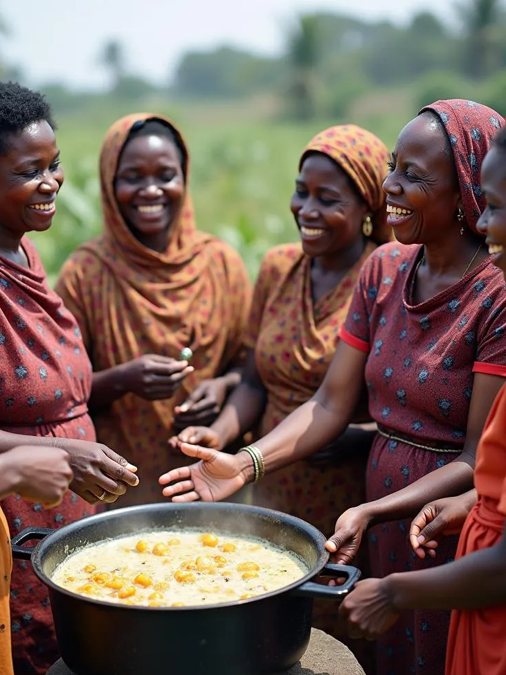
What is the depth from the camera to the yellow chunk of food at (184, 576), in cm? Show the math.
Edge pixels: (174, 577), (196, 577)
True size across the line of sight: about 7.3 cm
Size in the image = 196 - 174 = 22 px
Focal length: about 850 px
Depth = focal length * true size / size in the image = 850 * 7.3 / 22 = 282.0 cm
